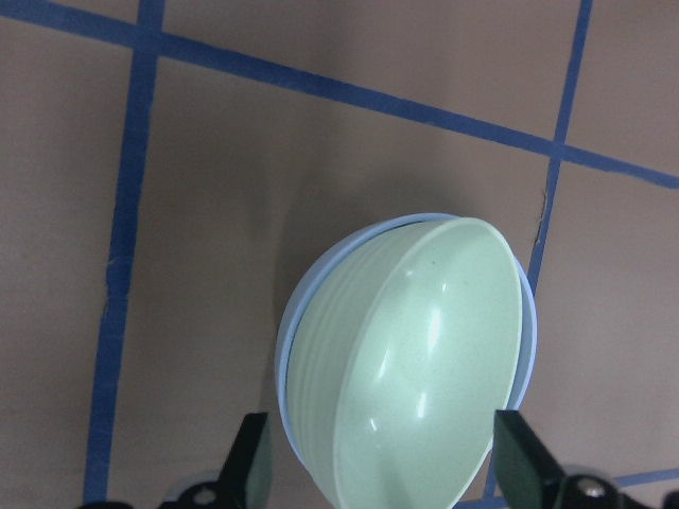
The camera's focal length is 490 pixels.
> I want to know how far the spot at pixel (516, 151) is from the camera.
11.6 in.
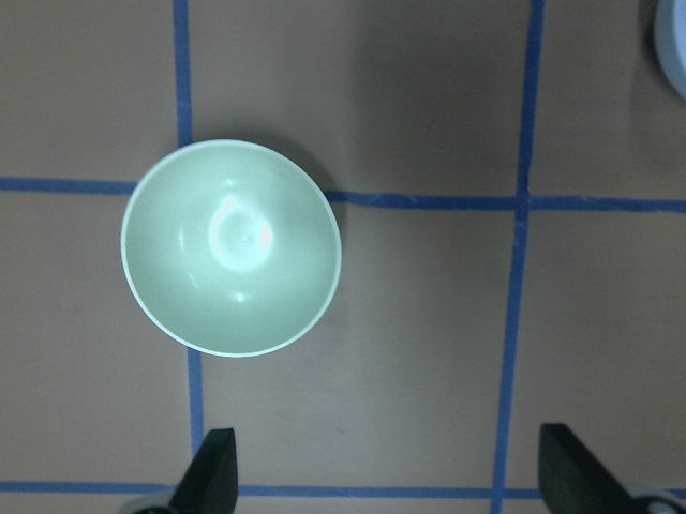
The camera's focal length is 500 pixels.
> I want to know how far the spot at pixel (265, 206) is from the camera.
13.7 in.
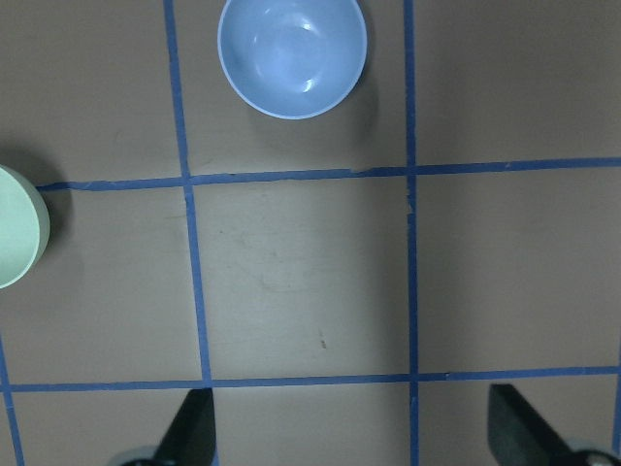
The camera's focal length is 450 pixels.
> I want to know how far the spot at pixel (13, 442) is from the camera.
21.6 in.
